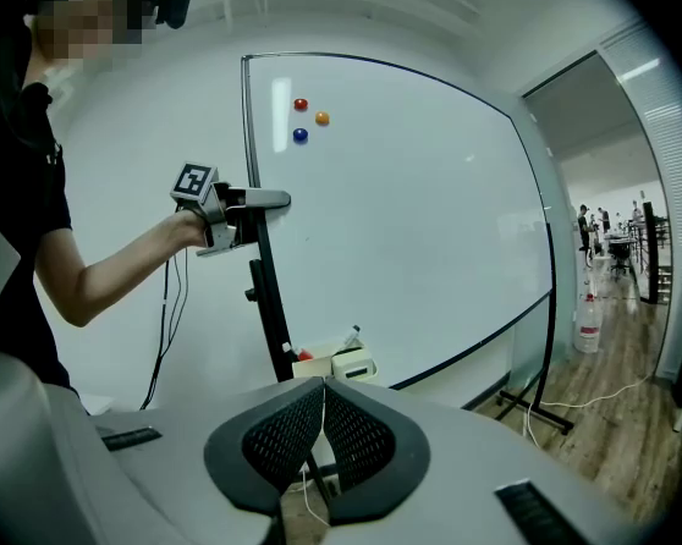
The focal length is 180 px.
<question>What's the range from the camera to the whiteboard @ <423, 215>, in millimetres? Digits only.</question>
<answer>383</answer>
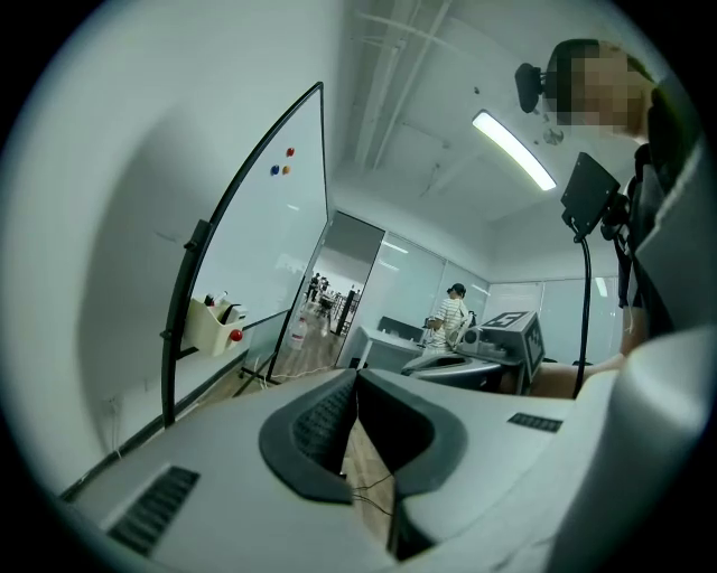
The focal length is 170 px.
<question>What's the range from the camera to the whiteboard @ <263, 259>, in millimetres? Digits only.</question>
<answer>587</answer>
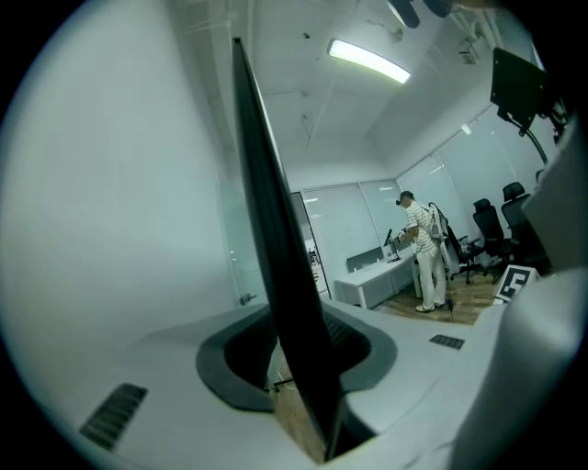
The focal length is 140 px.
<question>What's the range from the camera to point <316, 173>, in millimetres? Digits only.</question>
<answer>2363</answer>
